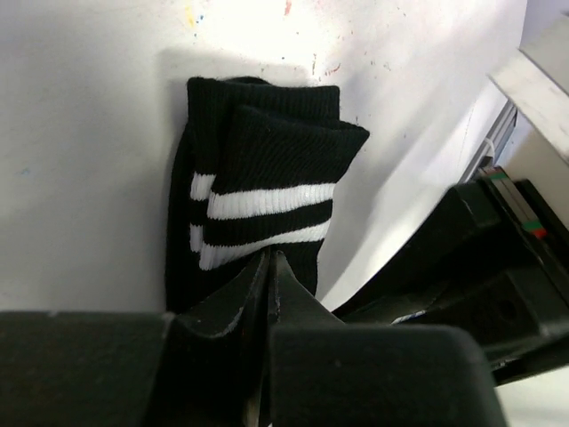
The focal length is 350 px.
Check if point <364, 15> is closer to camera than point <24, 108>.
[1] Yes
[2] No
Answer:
2
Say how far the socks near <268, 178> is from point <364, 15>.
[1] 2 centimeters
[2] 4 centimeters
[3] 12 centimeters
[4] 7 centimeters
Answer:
3
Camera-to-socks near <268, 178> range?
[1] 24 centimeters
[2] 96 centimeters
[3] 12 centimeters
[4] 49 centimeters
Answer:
3
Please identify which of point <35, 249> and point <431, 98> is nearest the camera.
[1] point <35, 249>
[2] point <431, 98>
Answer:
1
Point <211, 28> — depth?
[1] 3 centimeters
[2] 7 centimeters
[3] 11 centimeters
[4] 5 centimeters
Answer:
3
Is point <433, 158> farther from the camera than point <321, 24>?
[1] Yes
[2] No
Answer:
1
